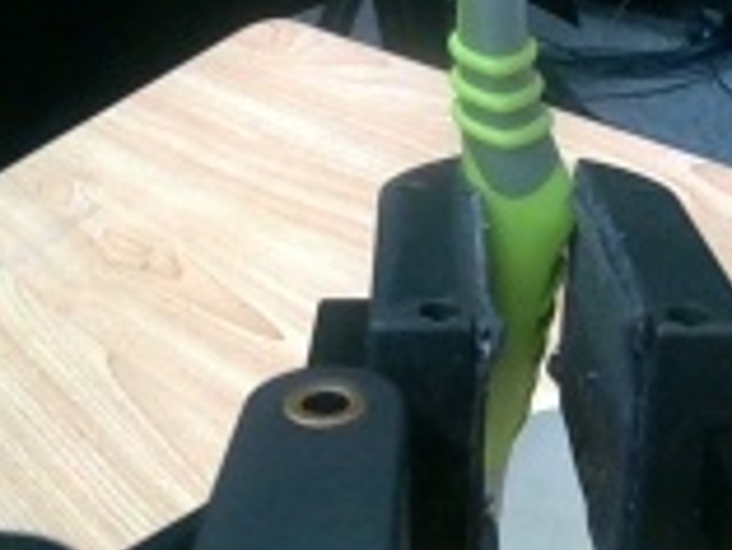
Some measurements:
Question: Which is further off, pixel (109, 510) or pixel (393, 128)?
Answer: Pixel (393, 128)

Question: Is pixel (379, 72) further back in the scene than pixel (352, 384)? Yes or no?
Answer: Yes

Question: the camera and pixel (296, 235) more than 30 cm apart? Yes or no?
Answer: Yes

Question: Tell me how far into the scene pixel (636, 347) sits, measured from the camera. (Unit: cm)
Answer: ~7.7 cm

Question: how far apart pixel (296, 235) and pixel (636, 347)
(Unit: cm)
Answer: ~41.1 cm

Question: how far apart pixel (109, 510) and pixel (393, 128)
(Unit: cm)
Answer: ~25.0 cm

